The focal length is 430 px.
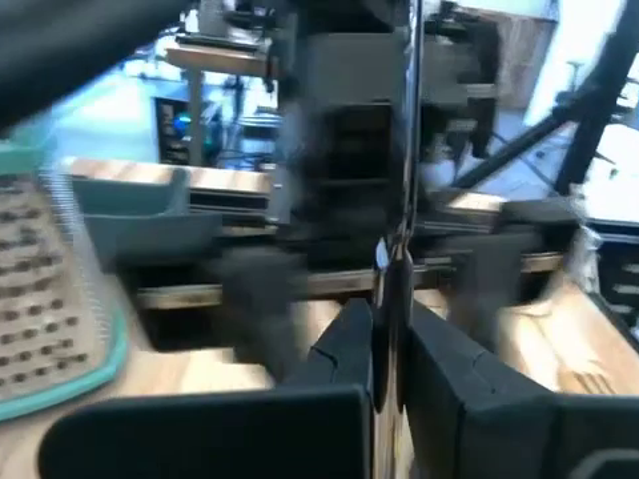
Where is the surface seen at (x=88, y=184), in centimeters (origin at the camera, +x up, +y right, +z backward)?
(6.9, -29.0, -56.5)

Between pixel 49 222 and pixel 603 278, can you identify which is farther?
pixel 603 278

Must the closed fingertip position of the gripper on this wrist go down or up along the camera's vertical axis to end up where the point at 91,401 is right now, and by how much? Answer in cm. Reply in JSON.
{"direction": "down", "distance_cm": 10.9}

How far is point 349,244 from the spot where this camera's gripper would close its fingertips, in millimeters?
67

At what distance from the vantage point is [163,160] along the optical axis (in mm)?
2435

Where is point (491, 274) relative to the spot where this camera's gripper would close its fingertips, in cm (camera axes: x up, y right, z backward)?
(0.7, 4.5, -4.7)

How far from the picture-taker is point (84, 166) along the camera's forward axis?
718mm

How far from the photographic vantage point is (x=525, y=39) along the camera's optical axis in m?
3.749

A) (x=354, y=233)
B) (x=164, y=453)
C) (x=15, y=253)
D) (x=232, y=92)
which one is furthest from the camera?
(x=232, y=92)

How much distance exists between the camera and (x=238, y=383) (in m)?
0.380

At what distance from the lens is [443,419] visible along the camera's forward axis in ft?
0.208

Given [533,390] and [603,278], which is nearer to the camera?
[533,390]

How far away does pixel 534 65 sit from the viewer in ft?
12.448

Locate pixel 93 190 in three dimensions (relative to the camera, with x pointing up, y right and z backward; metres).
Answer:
(0.061, -0.282, -0.562)

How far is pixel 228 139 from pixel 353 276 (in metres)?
2.626

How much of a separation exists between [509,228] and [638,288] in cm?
67.6

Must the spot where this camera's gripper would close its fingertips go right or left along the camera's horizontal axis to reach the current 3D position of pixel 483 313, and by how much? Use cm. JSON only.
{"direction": "right", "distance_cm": 4.0}

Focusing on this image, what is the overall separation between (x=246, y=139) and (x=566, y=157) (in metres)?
2.316

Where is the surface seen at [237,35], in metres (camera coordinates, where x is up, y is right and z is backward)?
(0.851, -0.337, -1.827)

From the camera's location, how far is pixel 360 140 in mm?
157

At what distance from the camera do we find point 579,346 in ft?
1.484

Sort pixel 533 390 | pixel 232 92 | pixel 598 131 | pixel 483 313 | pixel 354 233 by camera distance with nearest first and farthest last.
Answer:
pixel 533 390 → pixel 483 313 → pixel 354 233 → pixel 598 131 → pixel 232 92

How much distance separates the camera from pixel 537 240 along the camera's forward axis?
0.172 m

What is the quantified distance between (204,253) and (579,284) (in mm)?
564

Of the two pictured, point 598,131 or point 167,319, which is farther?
point 598,131

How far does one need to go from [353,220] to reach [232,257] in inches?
1.99

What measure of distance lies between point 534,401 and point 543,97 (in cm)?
434.7
